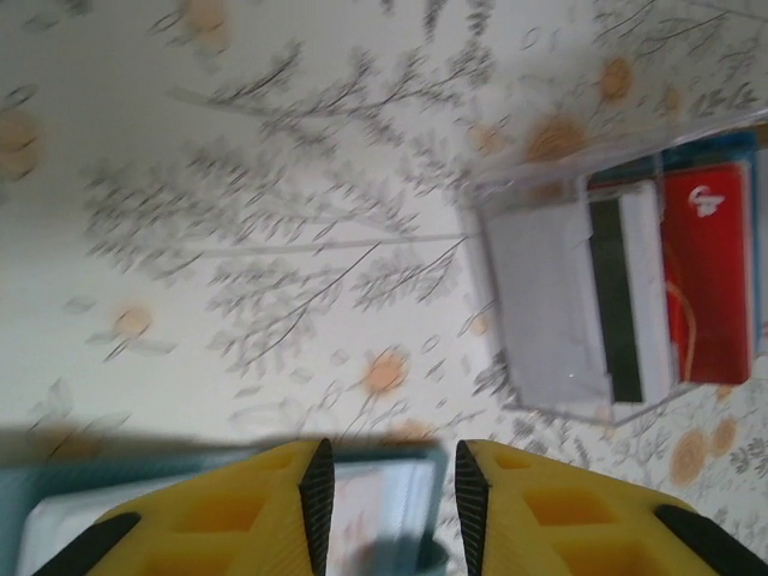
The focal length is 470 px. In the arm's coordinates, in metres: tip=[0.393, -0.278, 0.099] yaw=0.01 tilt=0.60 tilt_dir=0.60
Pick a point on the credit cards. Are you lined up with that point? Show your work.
Credit cards: at (706, 269)
Going straight down, the gripper lands at: (282, 363)
Gap right in the picture: about 0.142 m
Gap up in the picture: about 0.029 m
Picture right, in the arm's axes = (cos(yaw), sin(yaw)) = (cos(0.01), sin(0.01)) = (1.000, 0.010)
Picture up, in the arm's axes = (-sin(yaw), cos(yaw)) = (-0.010, 1.000)
Move = gap right * picture right + gap up * picture up = 0.142 * (1.000, 0.010) + 0.029 * (-0.010, 1.000) = (0.142, 0.030) m
Goal = tip + move = (0.393, -0.278) + (0.142, 0.030) = (0.535, -0.248) m
Length of the move = sqrt(0.142^2 + 0.030^2) = 0.145 m
Lined up (within 0.02 m)? 0.145 >= 0.02, so no
